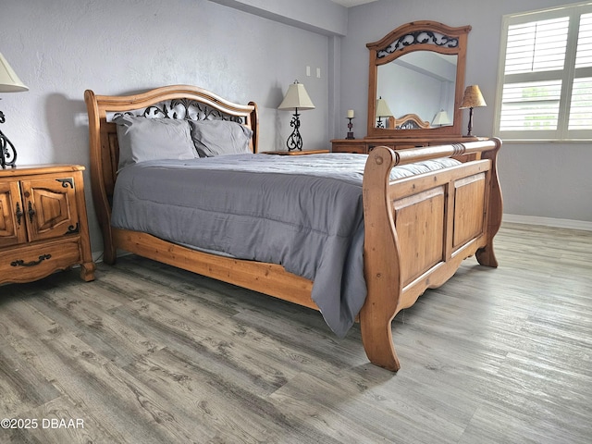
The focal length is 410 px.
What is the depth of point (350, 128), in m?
5.15
